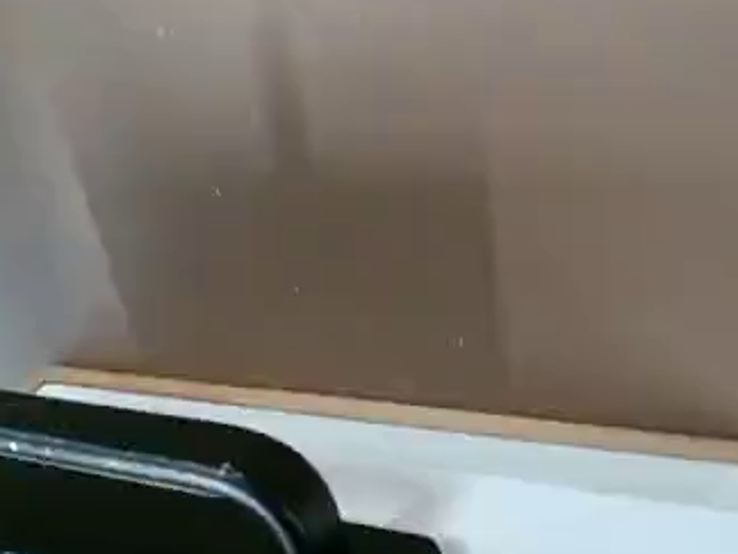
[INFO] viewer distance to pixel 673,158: 26 cm.
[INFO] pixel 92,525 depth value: 20 cm.
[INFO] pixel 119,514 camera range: 20 cm.
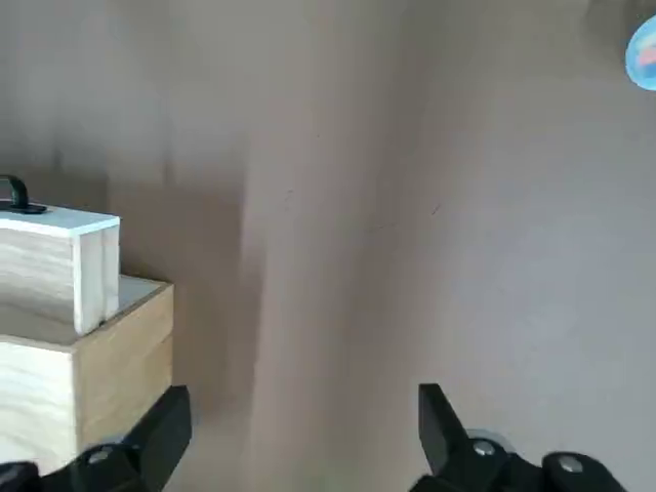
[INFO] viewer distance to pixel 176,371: 63 cm.
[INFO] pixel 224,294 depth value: 58 cm.
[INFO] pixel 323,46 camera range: 48 cm.
